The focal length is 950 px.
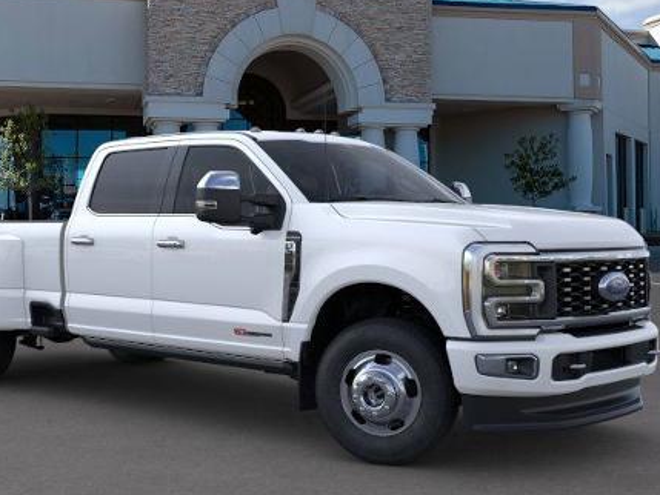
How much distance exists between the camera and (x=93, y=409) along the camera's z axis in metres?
7.19

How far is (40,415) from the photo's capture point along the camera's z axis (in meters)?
6.92

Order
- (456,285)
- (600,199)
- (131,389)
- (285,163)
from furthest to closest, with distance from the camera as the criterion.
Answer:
1. (600,199)
2. (131,389)
3. (285,163)
4. (456,285)

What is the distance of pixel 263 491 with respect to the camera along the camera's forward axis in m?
5.10

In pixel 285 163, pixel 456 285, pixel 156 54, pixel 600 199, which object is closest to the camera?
pixel 456 285

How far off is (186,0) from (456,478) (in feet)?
79.7

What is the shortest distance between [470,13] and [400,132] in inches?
201

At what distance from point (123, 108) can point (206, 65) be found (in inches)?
296

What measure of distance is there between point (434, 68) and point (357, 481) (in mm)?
27101

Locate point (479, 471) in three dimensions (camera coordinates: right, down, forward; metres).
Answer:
(0.87, 1.30, 5.62)

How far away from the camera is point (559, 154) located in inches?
1326

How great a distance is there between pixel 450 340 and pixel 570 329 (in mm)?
740

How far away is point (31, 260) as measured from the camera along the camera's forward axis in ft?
25.2

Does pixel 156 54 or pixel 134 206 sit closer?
pixel 134 206

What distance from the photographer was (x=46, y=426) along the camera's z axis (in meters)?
6.56

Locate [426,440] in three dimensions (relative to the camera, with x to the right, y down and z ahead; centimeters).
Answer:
(55, 111, 550)

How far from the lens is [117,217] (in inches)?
283

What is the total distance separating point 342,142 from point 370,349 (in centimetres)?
209

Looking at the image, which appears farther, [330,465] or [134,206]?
[134,206]

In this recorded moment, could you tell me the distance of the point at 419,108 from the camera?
29623 mm

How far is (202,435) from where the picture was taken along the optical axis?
637 centimetres

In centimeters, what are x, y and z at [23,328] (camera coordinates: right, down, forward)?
(-254, 67, 772)

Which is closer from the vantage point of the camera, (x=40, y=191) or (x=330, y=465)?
(x=330, y=465)
